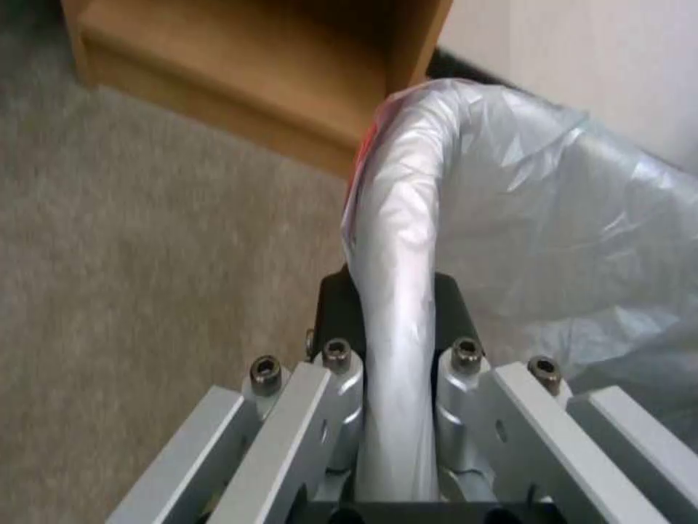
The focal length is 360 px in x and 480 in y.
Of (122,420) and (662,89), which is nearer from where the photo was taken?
(122,420)

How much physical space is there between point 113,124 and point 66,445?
0.907ft

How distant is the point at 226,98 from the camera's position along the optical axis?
1.454 feet

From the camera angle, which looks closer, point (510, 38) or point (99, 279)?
point (99, 279)

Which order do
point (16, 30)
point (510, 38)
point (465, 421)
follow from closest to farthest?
1. point (465, 421)
2. point (16, 30)
3. point (510, 38)

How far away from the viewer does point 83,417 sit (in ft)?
0.95

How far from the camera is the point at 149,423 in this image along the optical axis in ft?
1.00

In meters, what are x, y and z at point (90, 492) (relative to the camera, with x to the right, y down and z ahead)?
(-0.203, 0.134, 0.272)

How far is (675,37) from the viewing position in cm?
66.2

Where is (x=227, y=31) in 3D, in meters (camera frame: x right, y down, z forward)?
(-0.160, -0.223, 0.454)

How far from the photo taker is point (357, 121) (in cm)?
46.3

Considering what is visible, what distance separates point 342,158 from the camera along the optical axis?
48.6cm

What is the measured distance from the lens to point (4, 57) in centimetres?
40.3

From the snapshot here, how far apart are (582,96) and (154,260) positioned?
823 millimetres

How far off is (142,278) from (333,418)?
1.103 ft

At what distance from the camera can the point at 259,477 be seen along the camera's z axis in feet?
0.21

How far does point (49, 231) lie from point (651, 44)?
0.97 metres
